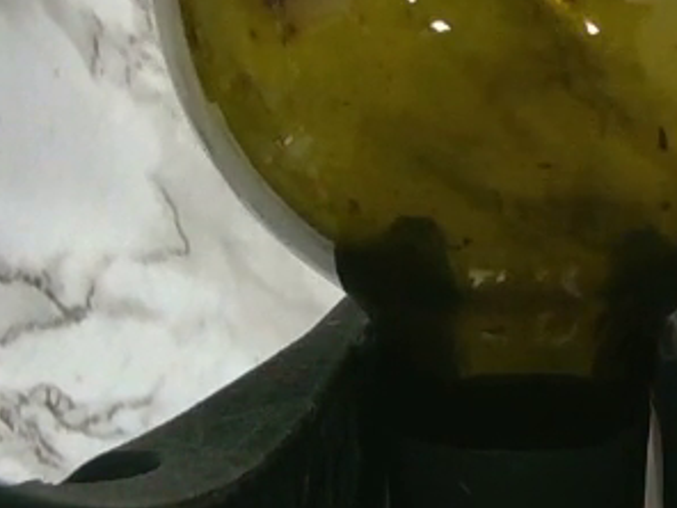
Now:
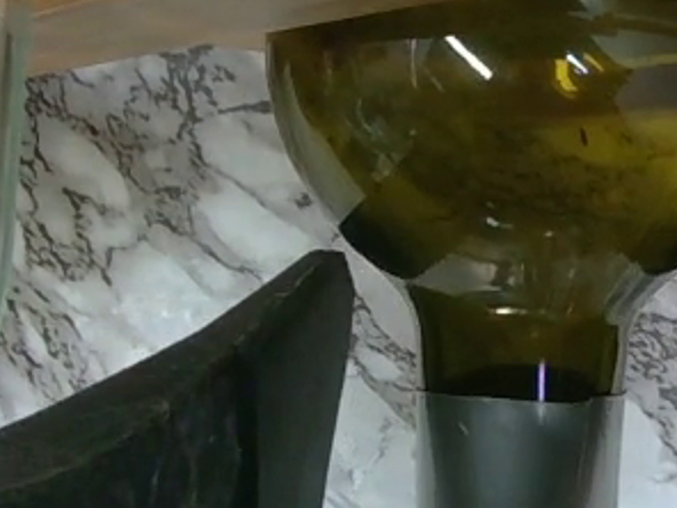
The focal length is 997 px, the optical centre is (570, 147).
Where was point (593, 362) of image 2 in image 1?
moved
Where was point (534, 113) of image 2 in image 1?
moved
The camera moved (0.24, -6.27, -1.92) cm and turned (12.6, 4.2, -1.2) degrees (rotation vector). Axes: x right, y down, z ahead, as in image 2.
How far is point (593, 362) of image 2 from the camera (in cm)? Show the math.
In image 1: it moved, so can't triangulate
Depth ≈ 13.1 cm
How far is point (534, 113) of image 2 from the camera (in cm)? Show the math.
In image 1: it moved, so can't triangulate
Depth ≈ 11.5 cm
